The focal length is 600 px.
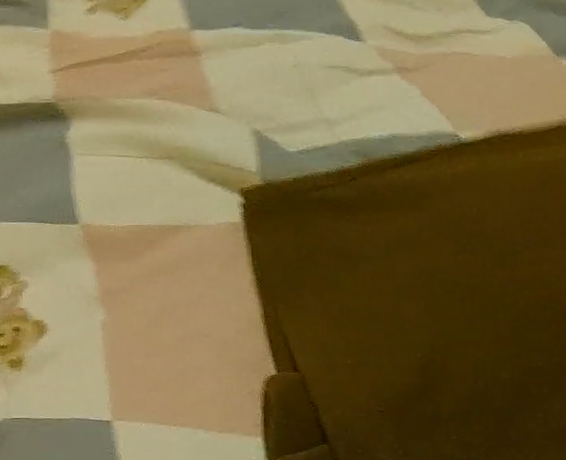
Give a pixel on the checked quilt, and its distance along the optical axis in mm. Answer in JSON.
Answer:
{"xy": [76, 139], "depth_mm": 383}

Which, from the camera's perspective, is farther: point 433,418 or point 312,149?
point 312,149

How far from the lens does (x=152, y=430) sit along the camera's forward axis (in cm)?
21.9

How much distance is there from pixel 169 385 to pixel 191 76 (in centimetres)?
25.6

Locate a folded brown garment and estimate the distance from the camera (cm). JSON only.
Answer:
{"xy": [546, 266], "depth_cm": 21.4}

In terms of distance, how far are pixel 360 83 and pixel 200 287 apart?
0.626 feet

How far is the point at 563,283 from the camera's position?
207mm

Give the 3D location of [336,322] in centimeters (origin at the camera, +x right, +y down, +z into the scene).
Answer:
(1.9, 3.4, 21.7)

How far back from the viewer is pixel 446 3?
1.530 ft

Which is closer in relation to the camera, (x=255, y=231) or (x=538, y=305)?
(x=538, y=305)

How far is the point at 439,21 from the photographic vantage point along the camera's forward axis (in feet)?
1.466

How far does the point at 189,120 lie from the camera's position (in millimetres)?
379

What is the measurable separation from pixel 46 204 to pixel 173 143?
0.276 feet

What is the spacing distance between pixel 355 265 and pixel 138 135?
19.9 centimetres

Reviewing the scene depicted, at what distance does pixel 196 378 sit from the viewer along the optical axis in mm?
235

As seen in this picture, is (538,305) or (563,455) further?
(538,305)

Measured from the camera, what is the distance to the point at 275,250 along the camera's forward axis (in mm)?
259

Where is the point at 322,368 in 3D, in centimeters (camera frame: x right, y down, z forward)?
(1.3, 4.7, 20.1)

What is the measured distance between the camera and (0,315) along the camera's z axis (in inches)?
11.54
